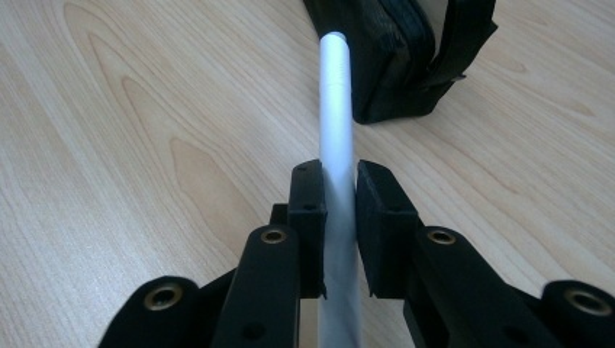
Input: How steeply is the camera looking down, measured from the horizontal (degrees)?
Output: 61
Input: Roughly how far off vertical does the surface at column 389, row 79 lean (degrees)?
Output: 4
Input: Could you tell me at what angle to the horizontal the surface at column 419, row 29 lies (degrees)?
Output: 33
